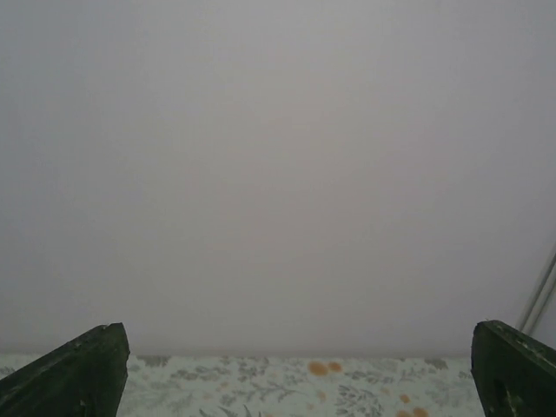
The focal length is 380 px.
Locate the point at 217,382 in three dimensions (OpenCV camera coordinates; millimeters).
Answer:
(-104, 299, 649)

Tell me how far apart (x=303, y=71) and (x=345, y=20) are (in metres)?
0.097

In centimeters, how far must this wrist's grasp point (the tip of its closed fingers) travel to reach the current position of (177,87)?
51.1

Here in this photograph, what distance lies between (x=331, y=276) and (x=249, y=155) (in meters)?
0.283

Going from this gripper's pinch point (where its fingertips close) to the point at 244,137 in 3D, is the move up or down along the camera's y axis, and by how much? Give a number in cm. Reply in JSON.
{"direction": "up", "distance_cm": 14.4}

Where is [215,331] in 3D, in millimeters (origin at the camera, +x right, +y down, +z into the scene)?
(-116, 227, 698)

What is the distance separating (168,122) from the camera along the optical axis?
0.553 metres

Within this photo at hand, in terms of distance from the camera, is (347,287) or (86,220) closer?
(86,220)

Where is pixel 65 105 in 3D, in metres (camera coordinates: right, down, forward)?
(-0.289, -0.140, 0.518)

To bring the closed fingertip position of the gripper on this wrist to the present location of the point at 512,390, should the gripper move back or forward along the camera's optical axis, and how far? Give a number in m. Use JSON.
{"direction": "back", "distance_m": 0.019}

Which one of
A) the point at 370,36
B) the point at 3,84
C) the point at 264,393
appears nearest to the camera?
the point at 3,84

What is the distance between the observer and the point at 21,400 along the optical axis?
0.063 metres

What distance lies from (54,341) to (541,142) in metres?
0.968

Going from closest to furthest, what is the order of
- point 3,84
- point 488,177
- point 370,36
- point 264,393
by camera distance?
point 3,84, point 370,36, point 264,393, point 488,177

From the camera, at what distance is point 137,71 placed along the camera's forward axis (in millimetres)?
521

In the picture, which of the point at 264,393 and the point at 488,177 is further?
the point at 488,177

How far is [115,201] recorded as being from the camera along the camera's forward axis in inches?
22.75

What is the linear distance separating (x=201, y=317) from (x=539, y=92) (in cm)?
75.1

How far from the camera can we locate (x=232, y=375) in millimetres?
673

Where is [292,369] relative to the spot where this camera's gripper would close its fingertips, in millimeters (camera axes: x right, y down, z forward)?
(23, 276, 628)

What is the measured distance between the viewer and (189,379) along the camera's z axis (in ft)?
2.115

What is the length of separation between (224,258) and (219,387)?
0.722 ft

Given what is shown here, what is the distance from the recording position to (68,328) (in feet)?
2.072

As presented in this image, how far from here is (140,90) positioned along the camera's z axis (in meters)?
0.530

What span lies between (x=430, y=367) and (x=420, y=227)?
33.3 cm

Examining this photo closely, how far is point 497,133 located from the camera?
0.691 metres

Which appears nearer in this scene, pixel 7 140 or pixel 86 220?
pixel 7 140
